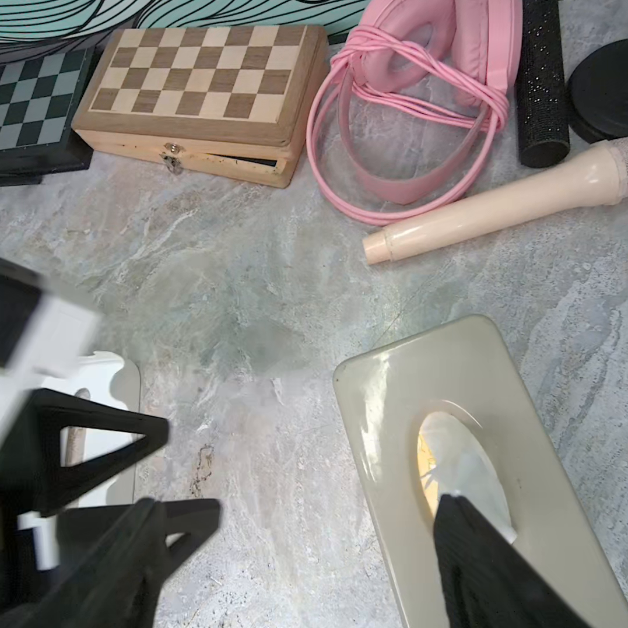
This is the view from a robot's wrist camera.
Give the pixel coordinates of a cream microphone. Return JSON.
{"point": [512, 196]}
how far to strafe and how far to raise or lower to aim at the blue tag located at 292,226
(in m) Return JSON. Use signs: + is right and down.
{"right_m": null, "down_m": null}
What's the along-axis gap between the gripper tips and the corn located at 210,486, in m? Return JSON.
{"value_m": null}
